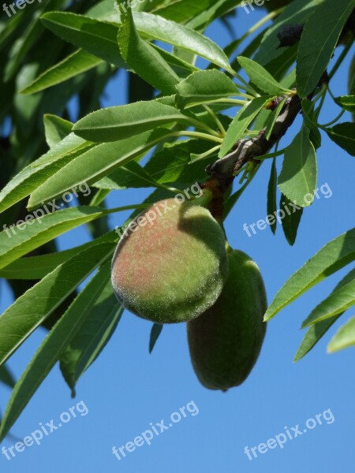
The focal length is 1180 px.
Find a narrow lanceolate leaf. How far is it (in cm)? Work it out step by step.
Position in the image: (96, 165)
Edges: (28, 202), (169, 130)
Size in the image = √((169 − 28)² + (202 − 130)²) = 158 px
True size ≈ 4.2 cm
Depth = focal length × true size / size in the image = 1180 × 4.2 / 158 = 31.4 cm
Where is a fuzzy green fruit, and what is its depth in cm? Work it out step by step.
Position in the image: (229, 328)
Edges: (212, 388), (250, 258)
Size in the image = √((250 − 212)² + (388 − 258)²) = 135 px
True size ≈ 4.0 cm
Depth = focal length × true size / size in the image = 1180 × 4.0 / 135 = 35.0 cm
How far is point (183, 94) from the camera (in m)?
0.314
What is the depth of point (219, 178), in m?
0.344
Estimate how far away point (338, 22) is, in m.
0.338
